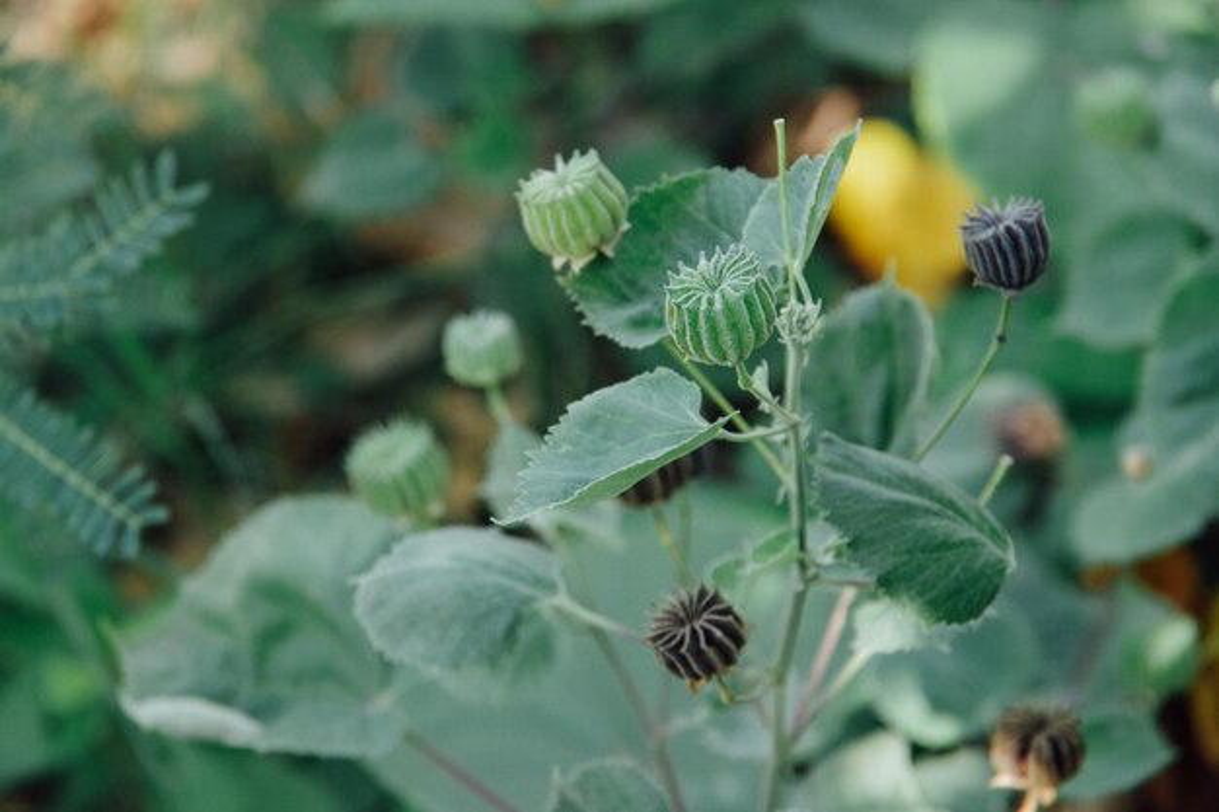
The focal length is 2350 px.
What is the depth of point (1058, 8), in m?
0.720
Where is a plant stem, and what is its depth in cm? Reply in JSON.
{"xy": [972, 380], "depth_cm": 40.8}
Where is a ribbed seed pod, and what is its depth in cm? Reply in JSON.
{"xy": [719, 308], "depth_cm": 36.1}
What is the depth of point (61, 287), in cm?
52.7
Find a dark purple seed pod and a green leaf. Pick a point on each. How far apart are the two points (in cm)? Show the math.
Dark purple seed pod: pixel (698, 635), depth ≈ 38.6 cm
Green leaf: pixel (271, 639), depth ≈ 49.0 cm
Gap across the image ≈ 8.6 cm
Depth gap = 49.0 - 38.6 = 10.4 cm
Straight-line distance = √(gap across the image² + depth gap²) = √(8.6² + 10.4²) = 13.5 cm
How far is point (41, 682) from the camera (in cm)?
65.1
